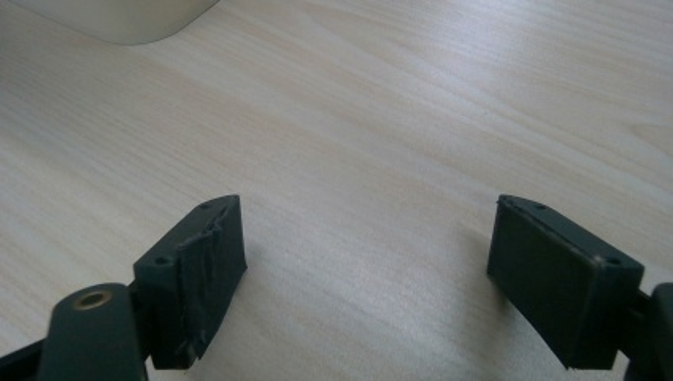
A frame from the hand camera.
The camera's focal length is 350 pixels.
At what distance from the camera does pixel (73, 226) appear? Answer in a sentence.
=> The depth is 11.1 cm.
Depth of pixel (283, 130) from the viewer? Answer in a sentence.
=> That's 12.9 cm.
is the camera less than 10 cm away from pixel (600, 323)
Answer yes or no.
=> Yes.
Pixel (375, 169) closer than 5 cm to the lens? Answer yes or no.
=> No.
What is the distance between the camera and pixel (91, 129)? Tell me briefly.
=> 12.9 cm.
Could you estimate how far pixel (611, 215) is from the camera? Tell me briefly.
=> Maybe 11.4 cm.
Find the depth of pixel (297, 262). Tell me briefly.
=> Close to 10.6 cm.
